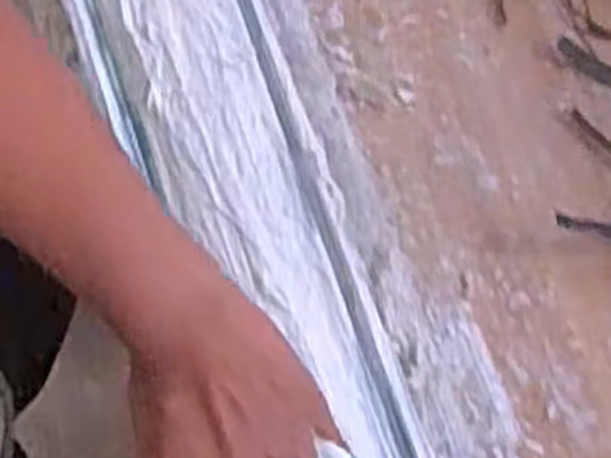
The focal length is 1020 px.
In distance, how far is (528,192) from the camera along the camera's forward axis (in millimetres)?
632

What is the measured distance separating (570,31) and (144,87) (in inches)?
10.80

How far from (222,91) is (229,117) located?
0.053ft

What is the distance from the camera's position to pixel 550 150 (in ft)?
2.096

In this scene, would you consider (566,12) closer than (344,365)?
No

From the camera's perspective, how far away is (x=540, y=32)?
659 millimetres

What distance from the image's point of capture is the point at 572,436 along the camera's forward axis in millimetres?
583

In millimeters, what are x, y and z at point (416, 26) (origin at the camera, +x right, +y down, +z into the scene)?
(73, -133, 669)

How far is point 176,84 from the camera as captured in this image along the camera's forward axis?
610 mm

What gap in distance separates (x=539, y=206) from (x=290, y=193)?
15.8cm

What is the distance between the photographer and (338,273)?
0.574 m

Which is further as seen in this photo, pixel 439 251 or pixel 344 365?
pixel 439 251

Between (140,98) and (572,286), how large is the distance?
11.12 inches

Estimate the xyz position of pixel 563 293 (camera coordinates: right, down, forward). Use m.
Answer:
(0.158, 0.039, 0.610)

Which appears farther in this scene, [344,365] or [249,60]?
[249,60]

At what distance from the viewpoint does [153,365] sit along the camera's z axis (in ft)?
1.611

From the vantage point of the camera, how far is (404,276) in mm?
623

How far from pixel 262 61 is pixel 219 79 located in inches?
1.23

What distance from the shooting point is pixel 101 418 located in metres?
1.353

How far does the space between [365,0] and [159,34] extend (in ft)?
0.470

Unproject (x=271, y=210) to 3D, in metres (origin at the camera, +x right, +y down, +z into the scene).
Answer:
(-0.019, -0.010, 0.583)
